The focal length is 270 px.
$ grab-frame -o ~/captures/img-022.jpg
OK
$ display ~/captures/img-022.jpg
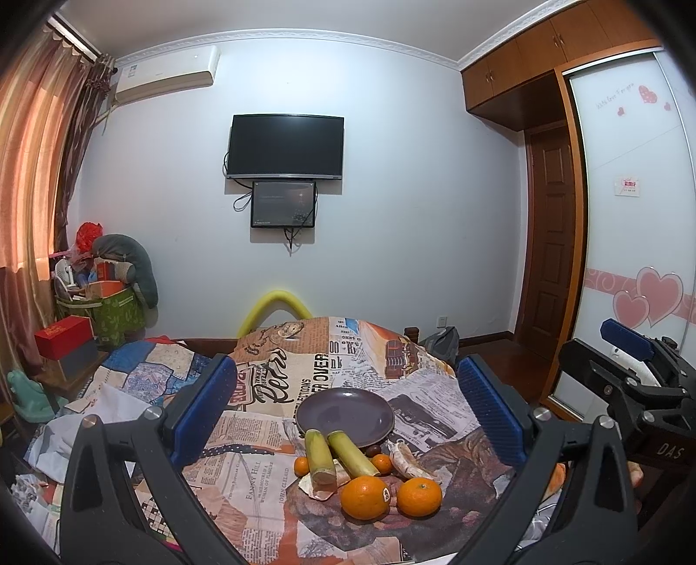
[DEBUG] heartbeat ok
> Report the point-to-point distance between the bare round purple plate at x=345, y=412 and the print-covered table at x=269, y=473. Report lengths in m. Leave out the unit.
0.22
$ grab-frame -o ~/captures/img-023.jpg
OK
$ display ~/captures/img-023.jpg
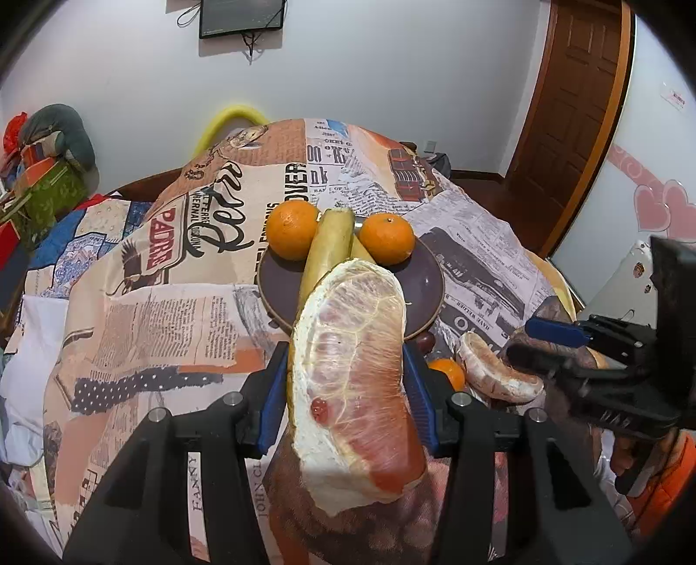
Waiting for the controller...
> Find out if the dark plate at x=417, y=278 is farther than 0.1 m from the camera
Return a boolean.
True
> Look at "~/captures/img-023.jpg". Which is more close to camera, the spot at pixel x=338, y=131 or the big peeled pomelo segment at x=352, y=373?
big peeled pomelo segment at x=352, y=373
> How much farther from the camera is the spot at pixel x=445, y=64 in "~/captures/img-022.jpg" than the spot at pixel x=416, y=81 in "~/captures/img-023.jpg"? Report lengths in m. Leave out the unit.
0.37
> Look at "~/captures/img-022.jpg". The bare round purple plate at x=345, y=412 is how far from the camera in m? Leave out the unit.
0.51
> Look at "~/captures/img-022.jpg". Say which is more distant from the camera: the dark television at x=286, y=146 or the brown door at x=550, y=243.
brown door
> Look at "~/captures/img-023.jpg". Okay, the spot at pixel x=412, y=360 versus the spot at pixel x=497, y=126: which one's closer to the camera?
spot at pixel x=412, y=360
